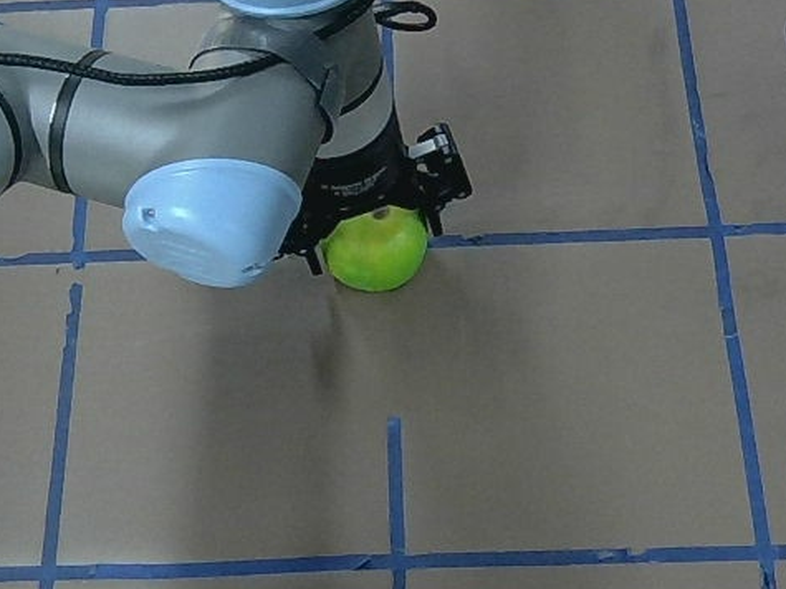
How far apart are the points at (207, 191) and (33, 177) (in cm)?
10.6
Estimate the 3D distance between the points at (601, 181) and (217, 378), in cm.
33.1
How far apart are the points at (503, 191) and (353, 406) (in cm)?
20.7
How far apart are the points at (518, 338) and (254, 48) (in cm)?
36.9
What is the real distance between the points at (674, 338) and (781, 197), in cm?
14.4
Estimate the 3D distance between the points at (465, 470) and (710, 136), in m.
0.331
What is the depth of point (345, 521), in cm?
79.8
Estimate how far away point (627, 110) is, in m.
0.920
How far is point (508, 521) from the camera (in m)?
0.793
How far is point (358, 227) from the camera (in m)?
0.813
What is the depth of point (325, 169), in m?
0.693
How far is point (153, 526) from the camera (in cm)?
80.2
